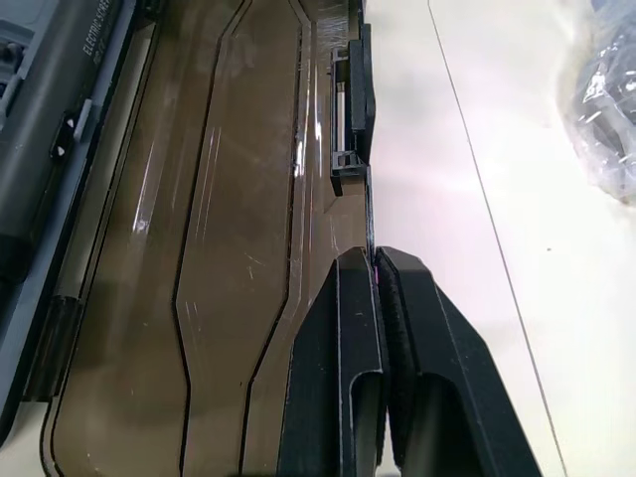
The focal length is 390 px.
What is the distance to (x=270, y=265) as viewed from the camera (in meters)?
0.15

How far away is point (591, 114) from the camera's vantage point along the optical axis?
1.184ft

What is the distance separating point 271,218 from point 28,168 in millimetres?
86

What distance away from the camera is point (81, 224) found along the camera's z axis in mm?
149

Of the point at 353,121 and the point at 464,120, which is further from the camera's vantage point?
the point at 464,120

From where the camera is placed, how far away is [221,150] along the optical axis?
0.568 ft

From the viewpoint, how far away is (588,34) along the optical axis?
40.0 centimetres

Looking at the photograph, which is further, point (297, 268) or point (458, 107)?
point (458, 107)

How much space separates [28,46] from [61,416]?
0.13 meters

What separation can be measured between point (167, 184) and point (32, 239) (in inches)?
2.10

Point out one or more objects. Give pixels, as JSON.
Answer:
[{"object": "translucent smoky-brown lid", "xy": [239, 219]}]

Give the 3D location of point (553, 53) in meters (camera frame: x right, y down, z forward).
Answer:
(0.240, -0.185, 0.387)

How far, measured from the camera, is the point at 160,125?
0.17m

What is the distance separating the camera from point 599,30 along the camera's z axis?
39.8 centimetres

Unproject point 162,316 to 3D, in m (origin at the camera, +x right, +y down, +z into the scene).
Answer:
(-0.056, 0.029, 0.146)

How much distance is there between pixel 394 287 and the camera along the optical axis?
0.07 metres

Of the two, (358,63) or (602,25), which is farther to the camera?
(602,25)

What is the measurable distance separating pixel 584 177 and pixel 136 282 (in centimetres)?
36.3
